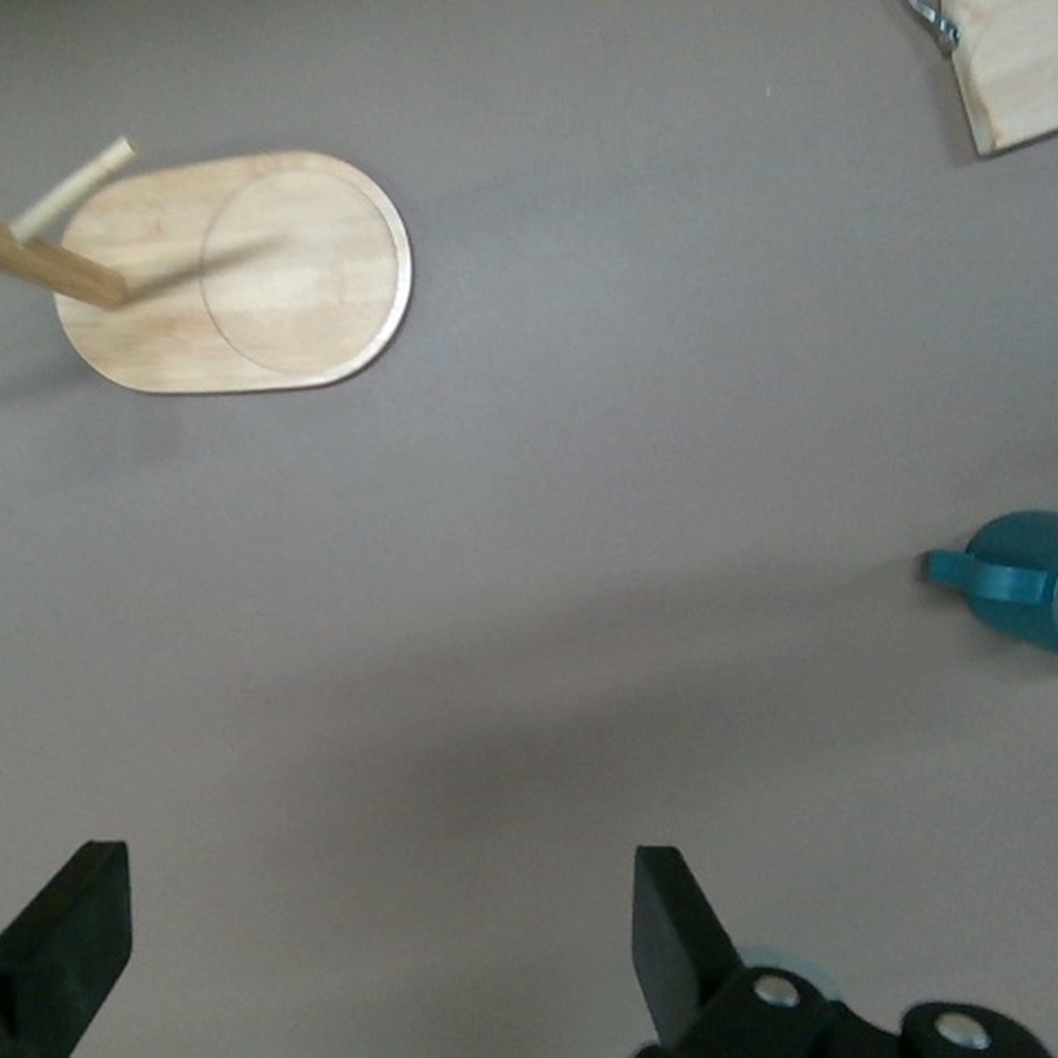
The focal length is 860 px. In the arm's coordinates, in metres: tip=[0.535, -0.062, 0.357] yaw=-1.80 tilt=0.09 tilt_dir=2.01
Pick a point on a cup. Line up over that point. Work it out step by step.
Cup: pixel (1048, 591)
Spot straight below the gripper: (466, 553)
Gap right in the image ≈ 0.293 m
Gap up in the image ≈ -0.009 m
Image right, in the arm's axes = (cos(yaw), sin(yaw)) = (cos(-1.80), sin(-1.80)) = (-0.227, -0.974)
Image up, in the arm's axes = (-sin(yaw), cos(yaw)) = (0.974, -0.227)
Move = gap right × image right + gap up × image up = 0.293 × (-0.227, -0.974) + (-0.009) × (0.974, -0.227) = (-0.075, -0.283) m
New position = tip + move = (0.535, -0.062) + (-0.075, -0.283) = (0.460, -0.345) m
Distance to move = √((-0.075)² + (-0.283)²) = 0.293 m
Already lined up (within 0.02 m)? 0.293 ≥ 0.02, so no
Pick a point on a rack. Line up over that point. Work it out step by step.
Rack: pixel (234, 270)
Spot straight below the gripper: (466, 553)
Gap right in the image ≈ -0.136 m
Gap up in the image ≈ 0.172 m
Image right, in the arm's axes = (cos(yaw), sin(yaw)) = (cos(-1.80), sin(-1.80)) = (-0.227, -0.974)
Image up, in the arm's axes = (-sin(yaw), cos(yaw)) = (0.974, -0.227)
Move = gap right × image right + gap up × image up = -0.136 × (-0.227, -0.974) + 0.172 × (0.974, -0.227) = (0.198, 0.093) m
New position = tip + move = (0.535, -0.062) + (0.198, 0.093) = (0.733, 0.031) m
Distance to move = √(0.198² + 0.093²) = 0.219 m
Already lined up (within 0.02 m)? 0.219 ≥ 0.02, so no
